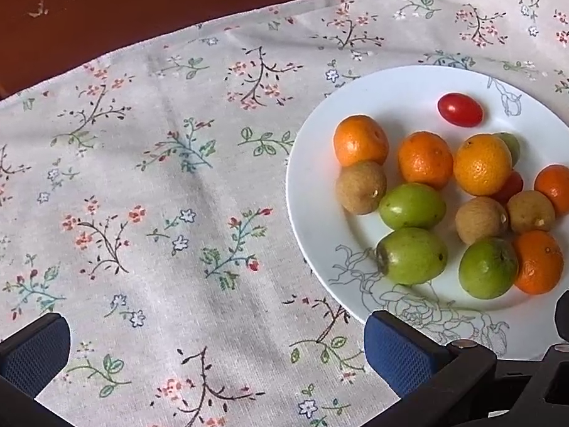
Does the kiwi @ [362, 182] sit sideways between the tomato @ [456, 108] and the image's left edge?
yes
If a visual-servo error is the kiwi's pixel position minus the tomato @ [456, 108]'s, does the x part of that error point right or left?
left
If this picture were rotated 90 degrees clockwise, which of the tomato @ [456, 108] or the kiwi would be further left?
the kiwi
